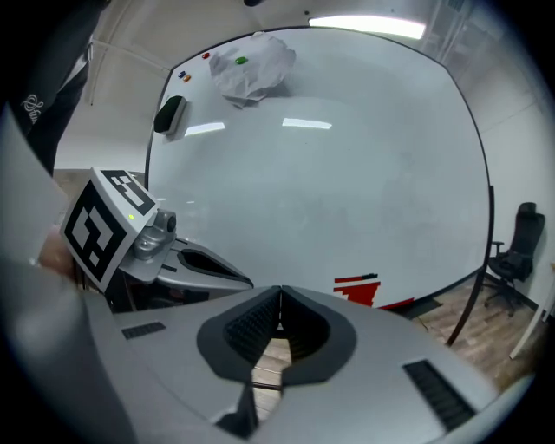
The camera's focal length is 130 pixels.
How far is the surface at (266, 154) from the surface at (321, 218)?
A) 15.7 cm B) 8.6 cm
A
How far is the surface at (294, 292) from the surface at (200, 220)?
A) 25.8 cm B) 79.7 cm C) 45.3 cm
A
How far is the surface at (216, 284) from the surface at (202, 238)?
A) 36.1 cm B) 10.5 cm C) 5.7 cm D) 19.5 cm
D
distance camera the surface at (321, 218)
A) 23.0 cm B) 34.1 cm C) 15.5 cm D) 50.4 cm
A
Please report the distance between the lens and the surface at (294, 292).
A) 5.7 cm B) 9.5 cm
B
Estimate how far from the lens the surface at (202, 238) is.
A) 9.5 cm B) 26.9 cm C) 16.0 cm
B
